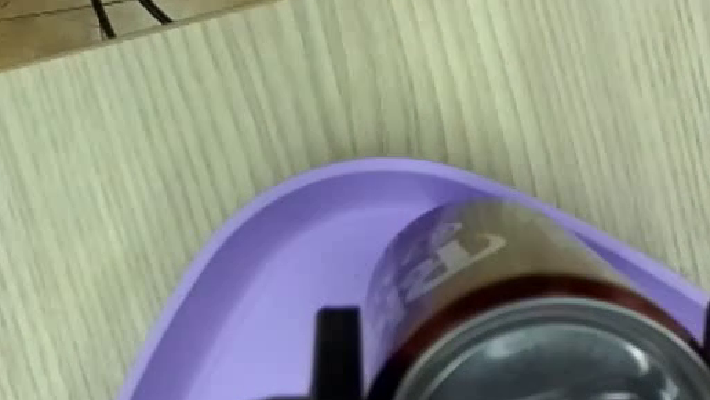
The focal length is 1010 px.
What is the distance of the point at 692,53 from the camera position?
289 millimetres

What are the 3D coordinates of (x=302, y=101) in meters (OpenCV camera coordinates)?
(-0.015, -0.028, 0.293)

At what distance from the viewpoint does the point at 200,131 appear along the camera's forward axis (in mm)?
295

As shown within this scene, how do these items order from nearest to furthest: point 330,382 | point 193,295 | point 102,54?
point 330,382, point 193,295, point 102,54

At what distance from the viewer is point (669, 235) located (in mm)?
293

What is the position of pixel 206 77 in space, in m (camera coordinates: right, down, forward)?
(-0.043, -0.035, 0.293)

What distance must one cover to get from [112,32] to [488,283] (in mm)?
911

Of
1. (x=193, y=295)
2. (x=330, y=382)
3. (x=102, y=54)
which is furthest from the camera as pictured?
(x=102, y=54)

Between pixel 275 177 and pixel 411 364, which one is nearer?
pixel 411 364

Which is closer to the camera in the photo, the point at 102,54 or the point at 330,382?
the point at 330,382

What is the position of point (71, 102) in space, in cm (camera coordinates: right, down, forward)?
(-8.2, -2.8, 29.5)

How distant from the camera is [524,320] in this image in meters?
0.15

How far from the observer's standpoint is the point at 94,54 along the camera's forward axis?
293 mm

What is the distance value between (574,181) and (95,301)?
0.476ft

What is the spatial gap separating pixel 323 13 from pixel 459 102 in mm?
46

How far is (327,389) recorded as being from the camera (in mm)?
136

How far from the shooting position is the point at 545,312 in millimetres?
147

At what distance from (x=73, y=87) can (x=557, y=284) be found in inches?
7.37

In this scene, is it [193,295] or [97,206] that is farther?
[97,206]

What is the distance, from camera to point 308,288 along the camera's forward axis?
291 mm

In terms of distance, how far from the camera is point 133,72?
294 millimetres

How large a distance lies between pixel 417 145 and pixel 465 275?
0.439 feet
